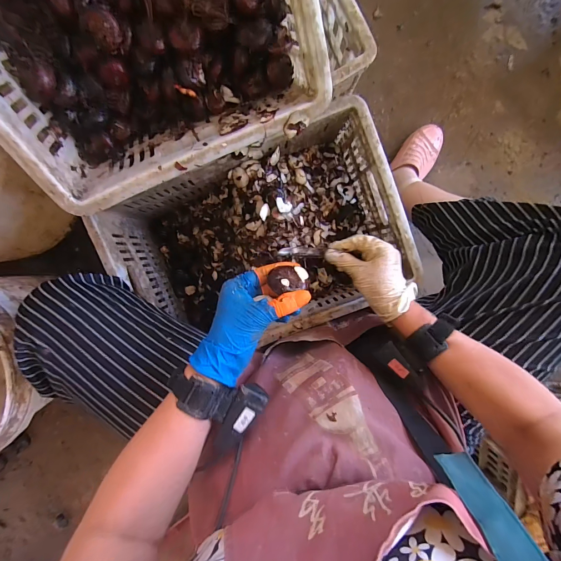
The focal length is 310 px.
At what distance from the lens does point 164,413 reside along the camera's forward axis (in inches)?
12.18

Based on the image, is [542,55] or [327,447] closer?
[327,447]

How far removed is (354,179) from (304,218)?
5.43 inches

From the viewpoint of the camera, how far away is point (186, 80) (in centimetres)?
37.1

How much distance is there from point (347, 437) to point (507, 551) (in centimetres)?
15.6

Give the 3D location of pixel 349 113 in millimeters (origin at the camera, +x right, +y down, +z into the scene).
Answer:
(110, -265, 493)

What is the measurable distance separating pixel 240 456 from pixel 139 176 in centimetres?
34.0

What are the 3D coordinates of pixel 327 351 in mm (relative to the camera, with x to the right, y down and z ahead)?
(67, 100, 438)

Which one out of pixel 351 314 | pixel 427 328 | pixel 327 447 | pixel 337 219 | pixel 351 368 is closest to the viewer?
pixel 327 447

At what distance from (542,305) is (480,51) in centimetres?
69.6

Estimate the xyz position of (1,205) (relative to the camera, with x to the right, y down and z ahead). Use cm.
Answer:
(-45.6, -12.2, 50.6)

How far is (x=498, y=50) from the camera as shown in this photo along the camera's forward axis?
0.740 meters

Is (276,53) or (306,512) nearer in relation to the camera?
(306,512)

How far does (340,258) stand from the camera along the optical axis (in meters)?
0.429

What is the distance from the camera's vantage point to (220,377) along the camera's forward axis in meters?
0.319

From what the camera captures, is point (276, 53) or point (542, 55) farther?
point (542, 55)

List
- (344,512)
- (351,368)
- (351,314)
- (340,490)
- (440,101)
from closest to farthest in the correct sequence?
(344,512)
(340,490)
(351,368)
(351,314)
(440,101)

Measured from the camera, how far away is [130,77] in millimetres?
390

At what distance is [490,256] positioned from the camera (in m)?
0.436

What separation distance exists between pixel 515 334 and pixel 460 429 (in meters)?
0.139

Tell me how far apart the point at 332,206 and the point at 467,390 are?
38.3cm

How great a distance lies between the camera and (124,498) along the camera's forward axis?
0.277 metres

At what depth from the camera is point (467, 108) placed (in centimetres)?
75.1
